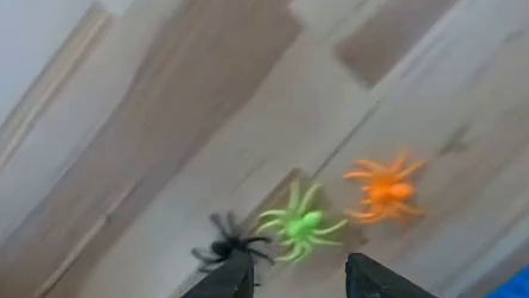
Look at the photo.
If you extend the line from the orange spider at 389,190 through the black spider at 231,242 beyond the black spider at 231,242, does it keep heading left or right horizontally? Left
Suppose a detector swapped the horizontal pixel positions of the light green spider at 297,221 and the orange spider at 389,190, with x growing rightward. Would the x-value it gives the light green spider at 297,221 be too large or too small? Too large
